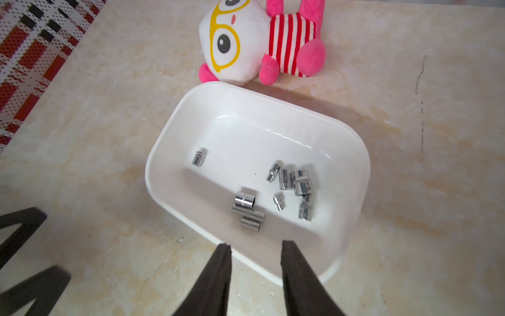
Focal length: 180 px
* **fingertip line-up move for the plush doll:** Left by 0.3cm / up by 11.1cm
* **the small socket seen at column 276, row 167 left-right relation to gripper:** Right
* **jaw tips to the plush doll forward along the gripper's pointing direction:** 22.9cm
* **the small socket seen at column 276, row 167 forward distance from tips along the tool axis:** 15.6cm
